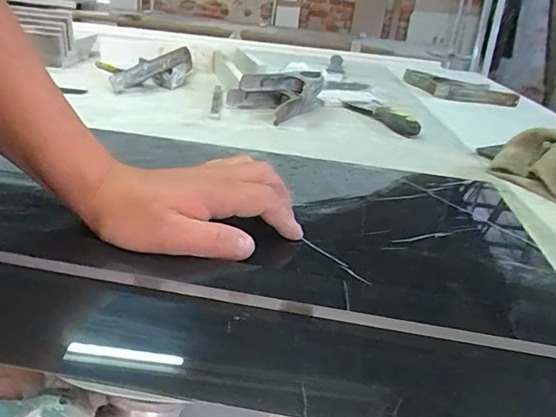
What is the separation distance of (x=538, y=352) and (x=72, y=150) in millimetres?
317

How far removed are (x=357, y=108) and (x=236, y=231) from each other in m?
0.519

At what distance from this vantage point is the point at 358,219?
40.8 centimetres

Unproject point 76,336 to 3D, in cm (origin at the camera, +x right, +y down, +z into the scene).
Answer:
(-13.7, 8.7, 31.0)

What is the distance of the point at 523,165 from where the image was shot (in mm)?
551

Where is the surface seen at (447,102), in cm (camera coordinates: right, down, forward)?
(34.6, -21.7, 94.5)

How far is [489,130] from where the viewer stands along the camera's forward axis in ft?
2.988

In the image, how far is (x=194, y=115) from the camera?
674 millimetres

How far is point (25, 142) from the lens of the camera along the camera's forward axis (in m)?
0.295

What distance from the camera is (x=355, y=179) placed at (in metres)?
0.483

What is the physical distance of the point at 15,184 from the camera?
0.403m

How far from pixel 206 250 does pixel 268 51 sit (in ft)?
3.604

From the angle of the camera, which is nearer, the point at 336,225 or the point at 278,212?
the point at 278,212

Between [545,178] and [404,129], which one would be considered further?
[404,129]

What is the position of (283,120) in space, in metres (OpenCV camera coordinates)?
(0.008, -0.131, 0.686)

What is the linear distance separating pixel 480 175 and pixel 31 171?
471 mm

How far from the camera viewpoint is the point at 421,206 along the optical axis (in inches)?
17.55

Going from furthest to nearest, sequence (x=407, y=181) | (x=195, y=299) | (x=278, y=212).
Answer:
1. (x=407, y=181)
2. (x=278, y=212)
3. (x=195, y=299)

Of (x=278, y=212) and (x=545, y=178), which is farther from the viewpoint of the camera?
(x=545, y=178)

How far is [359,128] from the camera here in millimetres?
693

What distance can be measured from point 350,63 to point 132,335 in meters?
1.062

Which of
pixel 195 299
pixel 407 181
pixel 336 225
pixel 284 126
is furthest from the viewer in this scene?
pixel 284 126

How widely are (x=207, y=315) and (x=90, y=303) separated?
0.261ft
